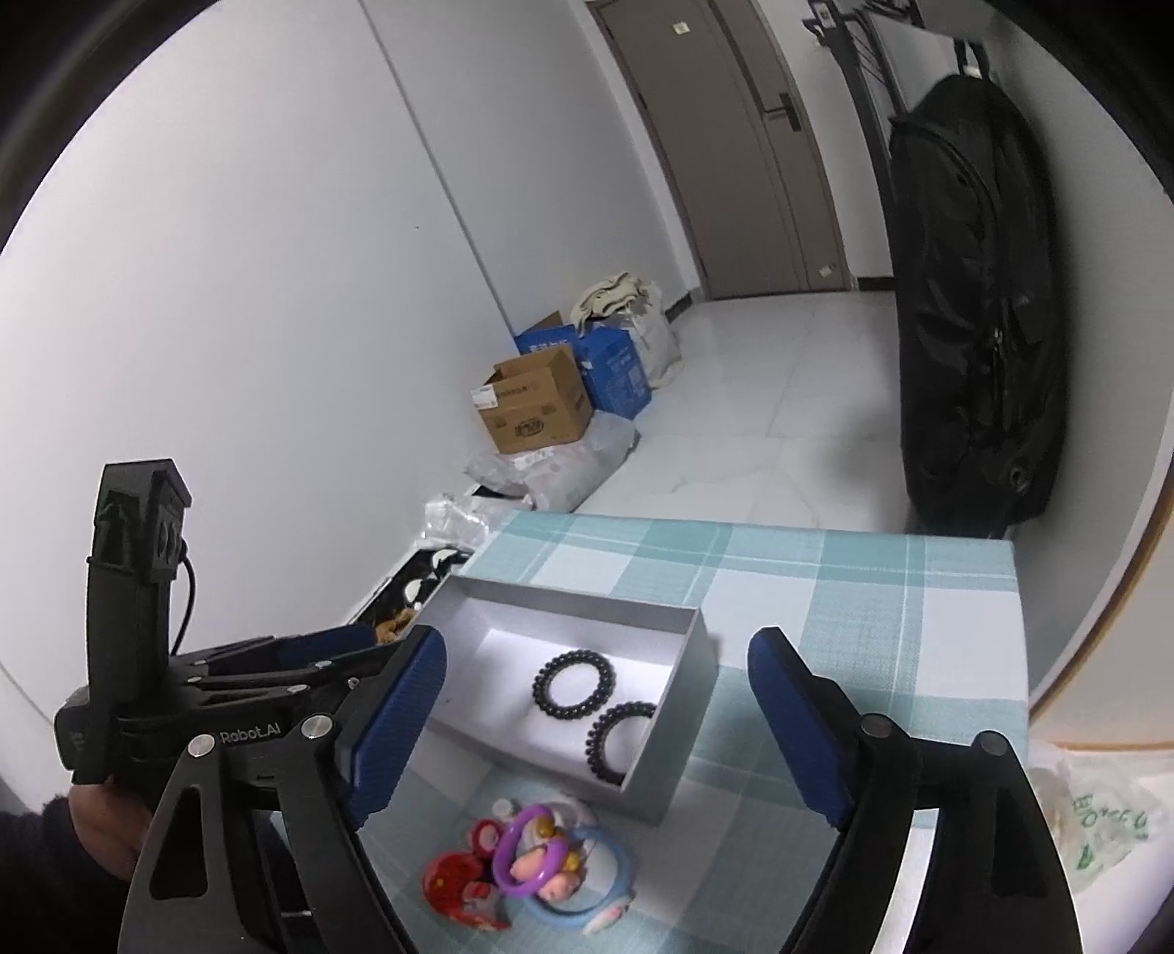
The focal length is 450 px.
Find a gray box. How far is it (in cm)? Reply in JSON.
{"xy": [503, 630], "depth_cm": 32.7}
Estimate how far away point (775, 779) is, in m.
0.181
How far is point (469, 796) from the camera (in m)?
0.226
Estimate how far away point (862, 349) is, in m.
1.377
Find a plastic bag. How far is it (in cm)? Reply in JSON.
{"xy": [564, 475], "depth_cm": 115.2}
